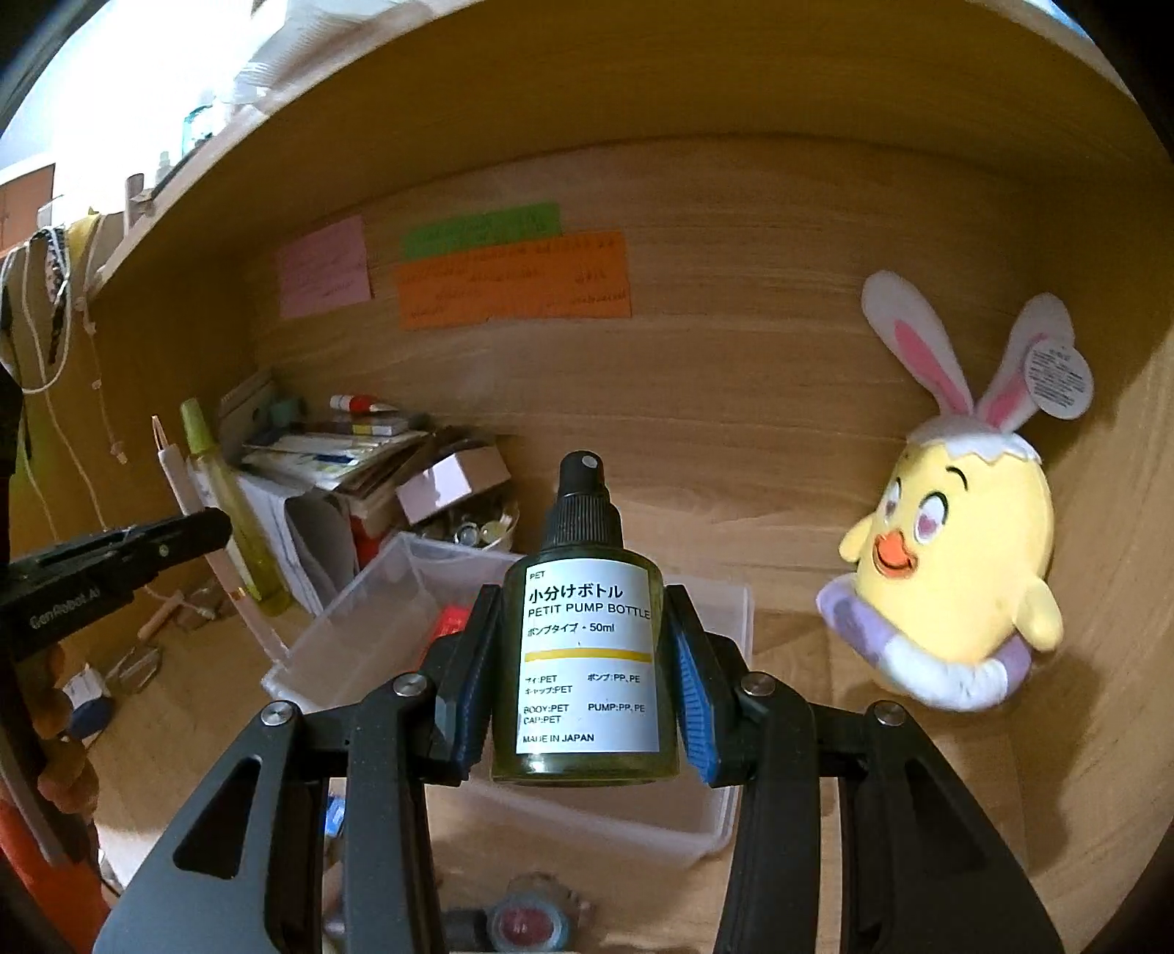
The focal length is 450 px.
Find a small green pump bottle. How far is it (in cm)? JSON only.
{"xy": [585, 697], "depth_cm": 7.8}
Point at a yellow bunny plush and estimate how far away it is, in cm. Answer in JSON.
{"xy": [947, 601], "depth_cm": 17.7}
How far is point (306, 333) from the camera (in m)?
0.406
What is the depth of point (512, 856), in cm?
18.3
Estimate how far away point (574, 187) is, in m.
0.273
